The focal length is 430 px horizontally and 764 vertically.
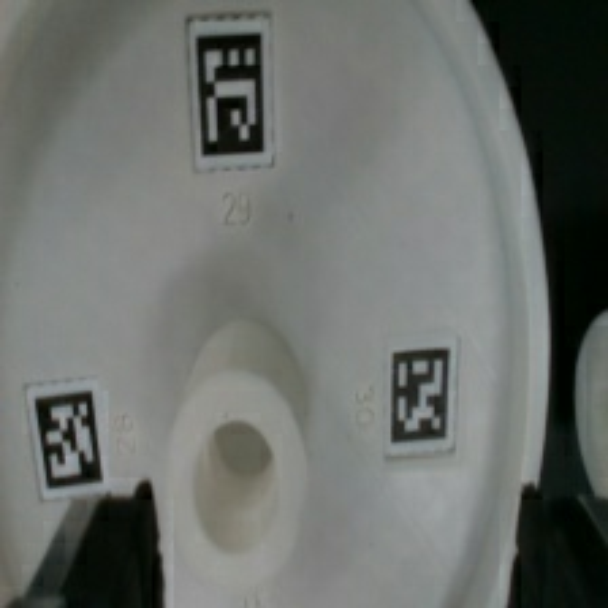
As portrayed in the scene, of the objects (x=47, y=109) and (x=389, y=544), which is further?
(x=389, y=544)

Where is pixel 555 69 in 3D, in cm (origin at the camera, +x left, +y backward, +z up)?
(-7.9, -13.8, 4.2)

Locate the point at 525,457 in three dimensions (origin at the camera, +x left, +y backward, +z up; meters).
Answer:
(-0.071, -0.140, -0.029)

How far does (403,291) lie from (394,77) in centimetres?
3.9

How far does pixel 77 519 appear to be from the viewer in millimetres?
75

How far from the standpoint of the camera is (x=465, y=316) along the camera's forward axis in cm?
14.4

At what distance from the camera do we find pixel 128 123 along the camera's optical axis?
0.13 meters

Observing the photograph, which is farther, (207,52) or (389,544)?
(389,544)

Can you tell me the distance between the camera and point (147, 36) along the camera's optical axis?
12.7 cm

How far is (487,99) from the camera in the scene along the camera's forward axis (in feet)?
0.41

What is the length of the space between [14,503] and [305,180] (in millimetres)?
118

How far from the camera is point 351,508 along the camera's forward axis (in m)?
0.15

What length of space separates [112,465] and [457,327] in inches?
4.75

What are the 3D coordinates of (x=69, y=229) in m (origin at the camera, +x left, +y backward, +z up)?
(0.075, -0.135, 0.012)

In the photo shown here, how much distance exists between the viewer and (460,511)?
15.6 centimetres

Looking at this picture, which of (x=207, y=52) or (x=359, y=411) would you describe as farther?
(x=359, y=411)

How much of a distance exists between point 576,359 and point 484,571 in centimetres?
5.4

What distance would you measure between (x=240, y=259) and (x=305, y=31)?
45 mm

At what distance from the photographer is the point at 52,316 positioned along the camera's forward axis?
0.14 m

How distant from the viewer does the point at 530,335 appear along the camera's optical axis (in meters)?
0.13

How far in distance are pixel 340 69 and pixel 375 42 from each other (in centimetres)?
1.1
